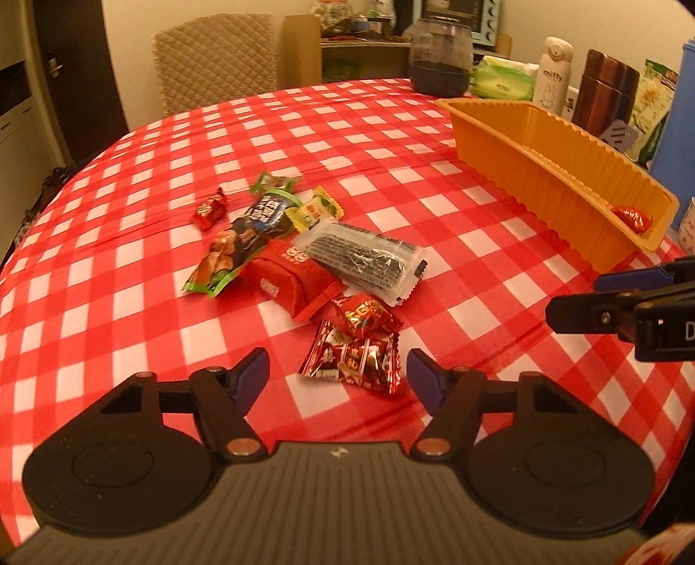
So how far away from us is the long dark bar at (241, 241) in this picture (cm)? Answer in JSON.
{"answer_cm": 22}
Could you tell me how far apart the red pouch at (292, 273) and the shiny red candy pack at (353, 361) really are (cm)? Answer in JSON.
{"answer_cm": 6}
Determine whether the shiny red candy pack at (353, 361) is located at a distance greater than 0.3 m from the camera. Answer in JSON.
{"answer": false}
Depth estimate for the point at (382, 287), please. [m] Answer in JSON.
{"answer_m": 0.20}
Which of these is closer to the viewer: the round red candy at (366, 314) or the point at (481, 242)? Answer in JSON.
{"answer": "round red candy at (366, 314)"}
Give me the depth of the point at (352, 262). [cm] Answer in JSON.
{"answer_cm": 21}
